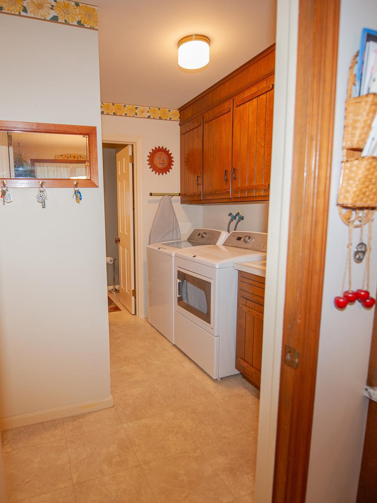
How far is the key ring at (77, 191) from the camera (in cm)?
174.3
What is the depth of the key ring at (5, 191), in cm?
162.0
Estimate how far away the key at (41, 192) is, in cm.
169.0
